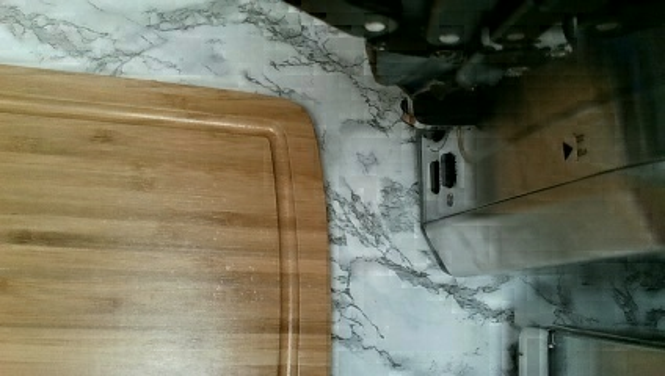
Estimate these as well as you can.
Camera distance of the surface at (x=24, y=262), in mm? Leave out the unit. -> 224
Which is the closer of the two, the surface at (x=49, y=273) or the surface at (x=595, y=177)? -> surface at (x=595, y=177)
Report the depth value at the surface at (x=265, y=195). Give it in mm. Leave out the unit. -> 252
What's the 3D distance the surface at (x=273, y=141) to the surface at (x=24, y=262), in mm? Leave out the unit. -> 130
